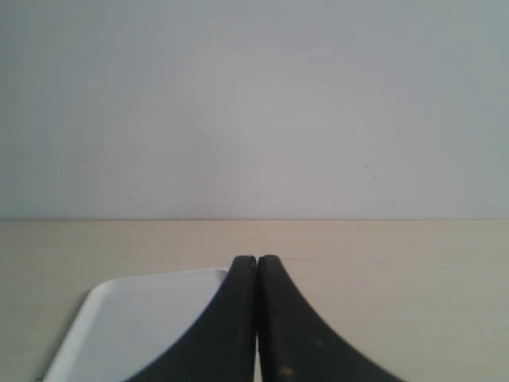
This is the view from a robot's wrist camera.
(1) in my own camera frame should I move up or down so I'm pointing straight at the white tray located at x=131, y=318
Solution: Move the hand down.
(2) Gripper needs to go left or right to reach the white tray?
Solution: For the white tray, it's left.
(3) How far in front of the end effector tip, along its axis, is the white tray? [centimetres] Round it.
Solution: Roughly 29 centimeters ahead of the tips.
